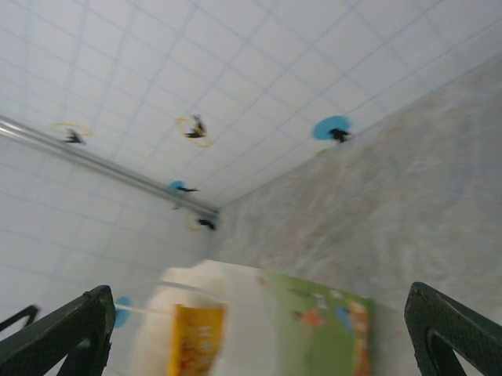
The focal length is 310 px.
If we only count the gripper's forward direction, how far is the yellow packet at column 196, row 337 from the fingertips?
0.198 m or so.
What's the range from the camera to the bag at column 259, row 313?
That's 0.269 m.
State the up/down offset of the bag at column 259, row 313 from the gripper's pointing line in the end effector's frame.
Go 0.144 m down.
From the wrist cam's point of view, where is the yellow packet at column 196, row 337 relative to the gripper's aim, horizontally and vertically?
Approximately 0.078 m left and 0.271 m down.
